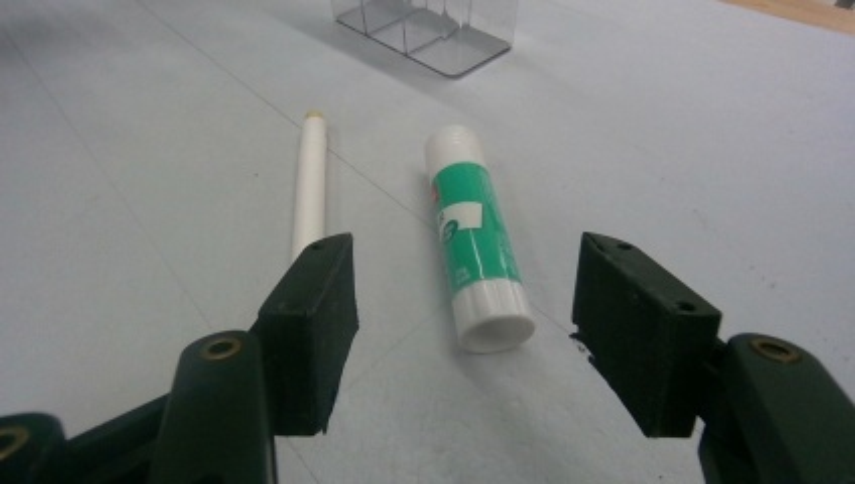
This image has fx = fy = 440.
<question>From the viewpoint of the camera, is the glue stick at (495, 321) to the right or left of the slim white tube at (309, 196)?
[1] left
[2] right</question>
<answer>2</answer>
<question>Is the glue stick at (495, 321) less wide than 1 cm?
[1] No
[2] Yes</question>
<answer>1</answer>
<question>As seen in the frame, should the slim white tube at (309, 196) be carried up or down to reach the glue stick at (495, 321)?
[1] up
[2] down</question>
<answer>2</answer>
